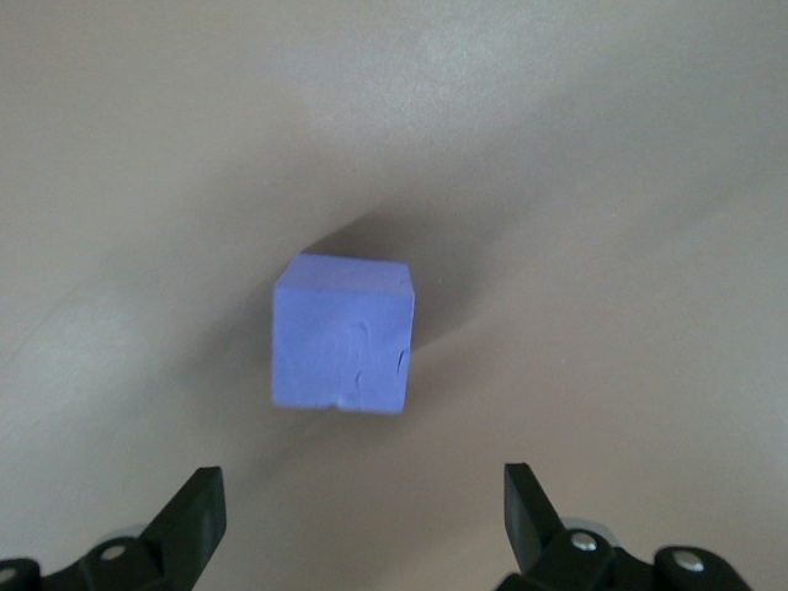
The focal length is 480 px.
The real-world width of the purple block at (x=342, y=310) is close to 62 millimeters.
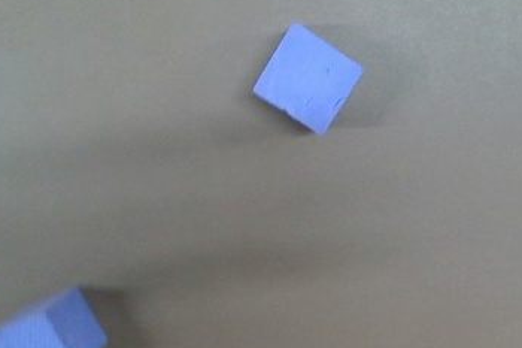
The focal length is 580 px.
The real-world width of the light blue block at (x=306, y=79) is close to 61 millimeters.
